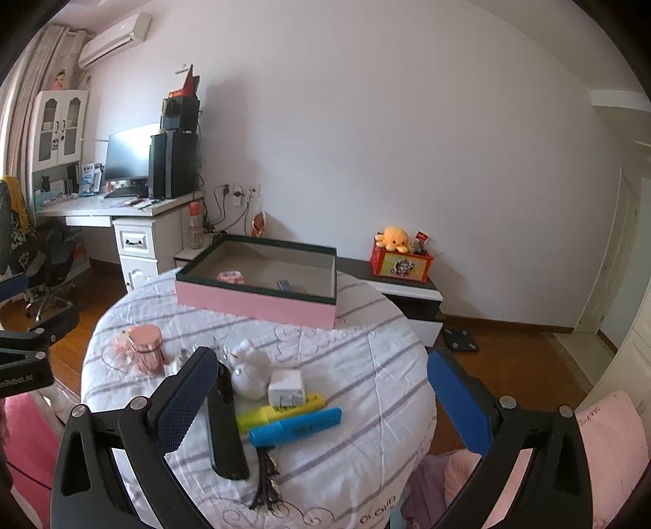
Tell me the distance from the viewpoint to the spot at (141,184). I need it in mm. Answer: Roughly 1270 mm from the viewpoint.
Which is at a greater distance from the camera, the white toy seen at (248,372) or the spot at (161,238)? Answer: The spot at (161,238) is farther.
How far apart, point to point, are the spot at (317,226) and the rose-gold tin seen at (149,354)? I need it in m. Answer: Estimated: 1.307 m.
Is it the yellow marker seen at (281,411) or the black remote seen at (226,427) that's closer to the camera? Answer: The black remote sits closer.
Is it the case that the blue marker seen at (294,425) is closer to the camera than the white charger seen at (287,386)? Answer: Yes.
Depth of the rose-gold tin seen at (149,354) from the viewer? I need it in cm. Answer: Depth: 24.3 cm.
